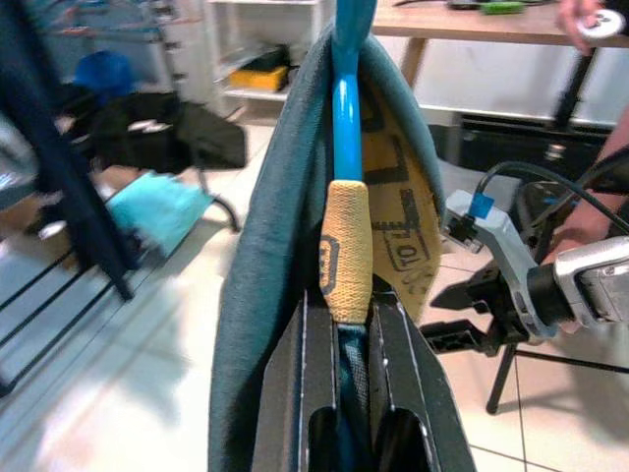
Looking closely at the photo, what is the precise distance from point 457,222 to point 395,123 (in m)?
0.193

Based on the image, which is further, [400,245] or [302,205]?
[400,245]

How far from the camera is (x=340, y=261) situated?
0.284 ft

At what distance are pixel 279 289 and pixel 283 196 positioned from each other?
0.86 inches

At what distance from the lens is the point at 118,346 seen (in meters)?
1.029

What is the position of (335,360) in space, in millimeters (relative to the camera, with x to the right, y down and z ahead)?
(3, 22, 72)

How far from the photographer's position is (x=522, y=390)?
0.968 metres

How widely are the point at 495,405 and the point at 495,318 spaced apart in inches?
28.66

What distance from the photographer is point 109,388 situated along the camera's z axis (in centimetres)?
94.9

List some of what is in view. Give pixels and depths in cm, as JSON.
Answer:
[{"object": "blue bar", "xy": [344, 108], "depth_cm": 10.1}, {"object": "yellow wrap", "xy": [346, 247], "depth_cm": 8.7}]

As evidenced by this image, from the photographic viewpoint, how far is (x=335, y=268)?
3.39 inches

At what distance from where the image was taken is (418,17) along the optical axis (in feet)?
3.000

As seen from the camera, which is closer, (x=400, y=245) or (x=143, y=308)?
(x=400, y=245)

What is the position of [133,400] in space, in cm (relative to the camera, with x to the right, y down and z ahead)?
(-43.3, 38.8, 93.0)

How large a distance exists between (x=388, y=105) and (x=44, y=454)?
3.515ft

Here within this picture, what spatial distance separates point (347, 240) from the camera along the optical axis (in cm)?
8.8

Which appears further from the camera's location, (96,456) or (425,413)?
(96,456)

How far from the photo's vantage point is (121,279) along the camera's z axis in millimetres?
1026
